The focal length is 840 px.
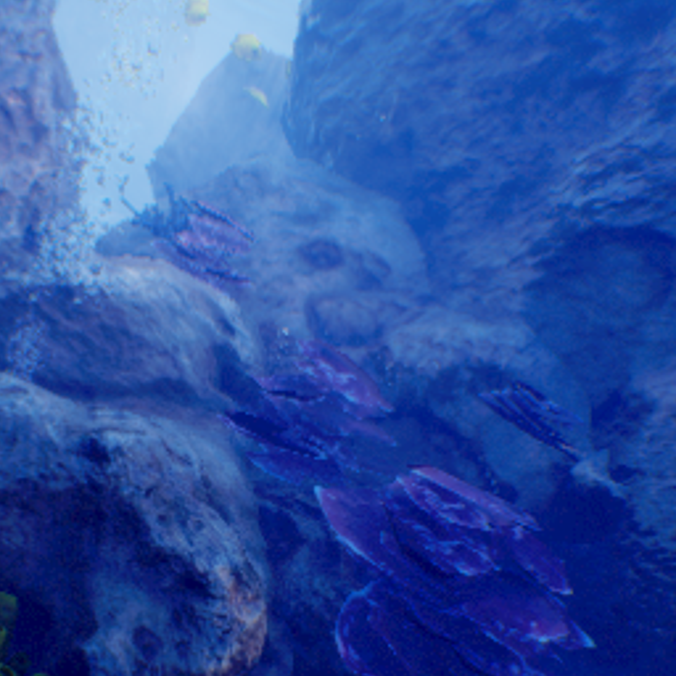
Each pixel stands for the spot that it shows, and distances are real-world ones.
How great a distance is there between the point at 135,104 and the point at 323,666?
3972cm

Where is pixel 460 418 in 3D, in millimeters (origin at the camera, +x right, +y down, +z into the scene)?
(1057, 784, 7689)

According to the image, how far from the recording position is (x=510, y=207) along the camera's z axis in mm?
9187

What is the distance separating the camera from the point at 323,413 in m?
7.01

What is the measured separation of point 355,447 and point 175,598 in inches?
140

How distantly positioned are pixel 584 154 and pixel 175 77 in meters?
36.5

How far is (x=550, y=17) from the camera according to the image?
30.1ft

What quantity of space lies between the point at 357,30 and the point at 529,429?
6.51 meters

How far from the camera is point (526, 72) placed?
9.34m

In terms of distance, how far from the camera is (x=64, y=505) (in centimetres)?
458

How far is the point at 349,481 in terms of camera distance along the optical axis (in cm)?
737

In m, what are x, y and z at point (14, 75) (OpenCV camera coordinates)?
(-3.07, -2.37, 8.28)

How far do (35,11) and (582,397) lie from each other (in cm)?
617

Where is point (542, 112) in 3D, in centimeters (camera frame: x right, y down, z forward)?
(190, -204, 907)

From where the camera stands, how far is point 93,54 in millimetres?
39147

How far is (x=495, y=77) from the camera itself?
969 cm

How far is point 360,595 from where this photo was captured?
564 centimetres

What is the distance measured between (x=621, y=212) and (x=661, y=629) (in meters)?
3.60
